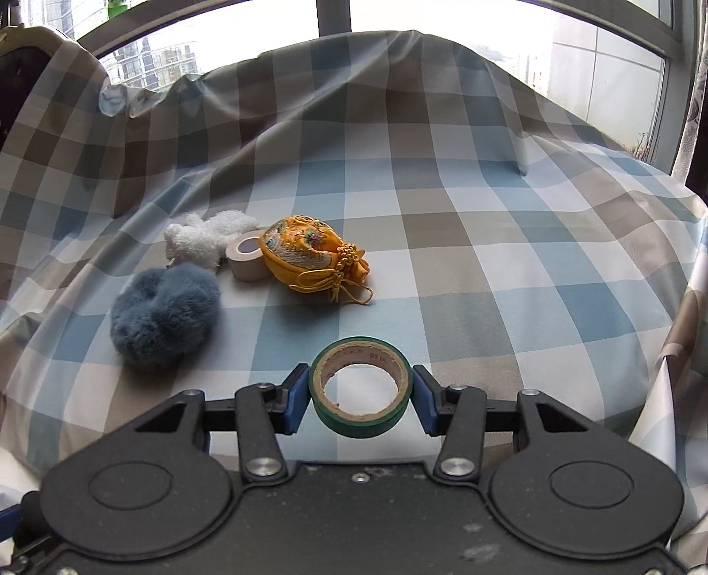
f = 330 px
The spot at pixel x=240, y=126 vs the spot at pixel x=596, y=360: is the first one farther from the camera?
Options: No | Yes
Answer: Yes
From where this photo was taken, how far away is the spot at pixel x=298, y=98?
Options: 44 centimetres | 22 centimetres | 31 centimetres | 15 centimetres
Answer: 44 centimetres
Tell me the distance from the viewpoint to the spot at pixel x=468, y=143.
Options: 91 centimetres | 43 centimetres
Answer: 43 centimetres
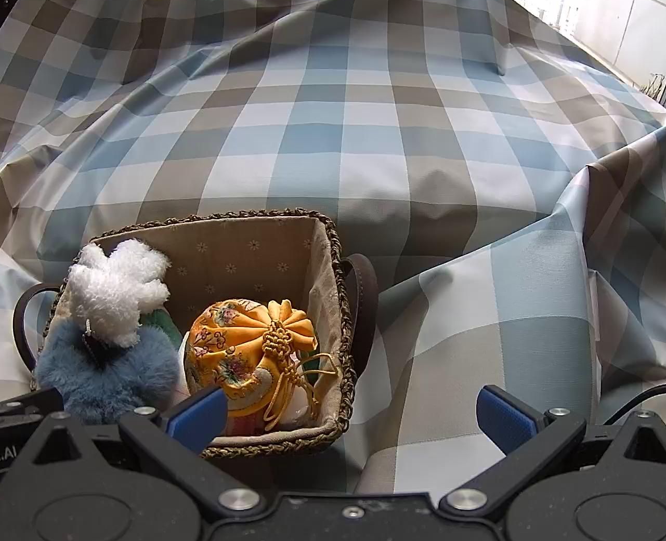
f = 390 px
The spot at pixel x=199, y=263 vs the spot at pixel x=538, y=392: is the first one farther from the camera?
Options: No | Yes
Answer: Yes
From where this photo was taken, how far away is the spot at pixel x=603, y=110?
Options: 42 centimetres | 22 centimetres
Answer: 42 centimetres
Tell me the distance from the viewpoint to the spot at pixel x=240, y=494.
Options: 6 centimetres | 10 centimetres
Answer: 6 centimetres
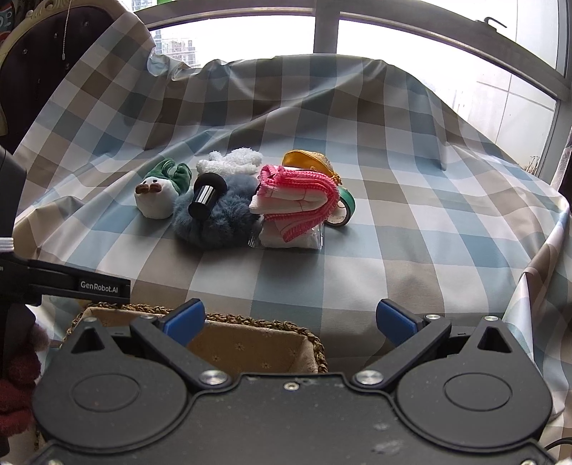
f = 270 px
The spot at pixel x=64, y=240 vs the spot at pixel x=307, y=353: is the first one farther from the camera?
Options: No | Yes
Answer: Yes
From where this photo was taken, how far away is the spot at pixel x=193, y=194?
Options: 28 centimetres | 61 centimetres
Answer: 28 centimetres
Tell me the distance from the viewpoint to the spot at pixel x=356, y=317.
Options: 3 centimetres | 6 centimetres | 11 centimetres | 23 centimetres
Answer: 23 centimetres
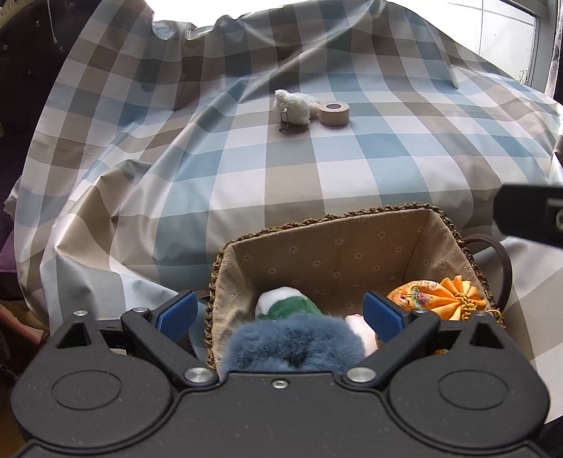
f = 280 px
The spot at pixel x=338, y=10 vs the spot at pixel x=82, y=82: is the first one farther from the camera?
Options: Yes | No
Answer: Yes
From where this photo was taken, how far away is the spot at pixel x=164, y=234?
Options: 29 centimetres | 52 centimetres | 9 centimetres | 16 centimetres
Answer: 29 centimetres
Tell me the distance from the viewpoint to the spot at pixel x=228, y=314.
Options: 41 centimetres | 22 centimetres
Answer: 22 centimetres
